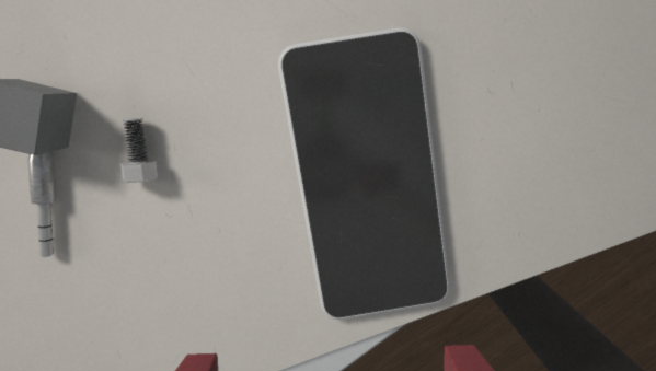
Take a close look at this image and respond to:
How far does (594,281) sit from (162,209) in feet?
4.43

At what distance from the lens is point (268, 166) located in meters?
0.25

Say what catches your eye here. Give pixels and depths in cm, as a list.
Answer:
- block [22, 115]: 21.4 cm
- bolt [137, 154]: 23.5 cm
- phone [366, 171]: 24.2 cm
- plug [43, 197]: 24.1 cm

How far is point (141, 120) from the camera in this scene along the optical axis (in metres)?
0.24

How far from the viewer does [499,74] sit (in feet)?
0.79

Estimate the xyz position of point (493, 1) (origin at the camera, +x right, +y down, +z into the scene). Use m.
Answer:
(0.085, -0.095, 0.232)

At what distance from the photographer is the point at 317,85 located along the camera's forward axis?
23.2 cm

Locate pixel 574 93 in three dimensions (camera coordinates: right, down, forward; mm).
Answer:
(132, -50, 243)

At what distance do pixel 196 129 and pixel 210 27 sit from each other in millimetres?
53

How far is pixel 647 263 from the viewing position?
1.27 m

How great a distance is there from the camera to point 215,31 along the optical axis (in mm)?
234

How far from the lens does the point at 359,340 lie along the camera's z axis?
27.5 cm

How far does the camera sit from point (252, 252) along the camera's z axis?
26.0cm
